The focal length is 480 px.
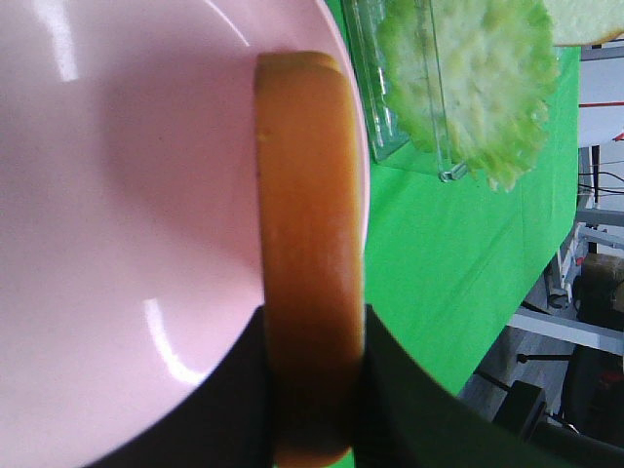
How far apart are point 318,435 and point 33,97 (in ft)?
0.400

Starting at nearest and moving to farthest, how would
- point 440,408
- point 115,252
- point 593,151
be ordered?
point 440,408 → point 115,252 → point 593,151

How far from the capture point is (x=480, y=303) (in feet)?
1.385

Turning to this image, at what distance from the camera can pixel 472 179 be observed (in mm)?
383

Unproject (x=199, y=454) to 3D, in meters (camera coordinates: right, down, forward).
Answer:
(-0.014, 0.031, 0.061)

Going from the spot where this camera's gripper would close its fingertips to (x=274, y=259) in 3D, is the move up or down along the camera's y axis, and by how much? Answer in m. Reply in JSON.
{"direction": "up", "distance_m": 0.024}

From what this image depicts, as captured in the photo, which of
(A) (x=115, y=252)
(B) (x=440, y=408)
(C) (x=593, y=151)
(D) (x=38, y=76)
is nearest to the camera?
(B) (x=440, y=408)

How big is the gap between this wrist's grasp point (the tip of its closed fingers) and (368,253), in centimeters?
16.8

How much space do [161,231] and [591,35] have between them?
257 mm

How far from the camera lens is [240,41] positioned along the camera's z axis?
185 mm

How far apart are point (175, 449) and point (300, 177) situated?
4.2 cm

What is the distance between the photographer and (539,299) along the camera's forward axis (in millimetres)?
3007

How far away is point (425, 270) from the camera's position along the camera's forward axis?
34.0 cm

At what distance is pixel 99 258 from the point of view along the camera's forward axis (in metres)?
0.161

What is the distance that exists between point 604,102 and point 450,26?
5.362 ft

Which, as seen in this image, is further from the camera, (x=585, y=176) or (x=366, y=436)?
(x=585, y=176)

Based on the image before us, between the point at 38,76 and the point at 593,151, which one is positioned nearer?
the point at 38,76

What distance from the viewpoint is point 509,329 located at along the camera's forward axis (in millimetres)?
2675

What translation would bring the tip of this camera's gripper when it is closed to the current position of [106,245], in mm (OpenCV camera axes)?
(-68, -21, 41)

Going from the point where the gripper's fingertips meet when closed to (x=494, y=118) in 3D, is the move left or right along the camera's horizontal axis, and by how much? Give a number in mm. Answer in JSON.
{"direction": "right", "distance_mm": 78}

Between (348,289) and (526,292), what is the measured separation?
0.492 m

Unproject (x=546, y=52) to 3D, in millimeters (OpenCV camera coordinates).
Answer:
(85, -58, 175)

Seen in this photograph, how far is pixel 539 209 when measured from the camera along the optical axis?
517mm

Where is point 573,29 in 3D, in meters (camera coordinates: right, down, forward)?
(0.150, -0.104, 0.277)

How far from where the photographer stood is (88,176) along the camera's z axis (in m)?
0.155
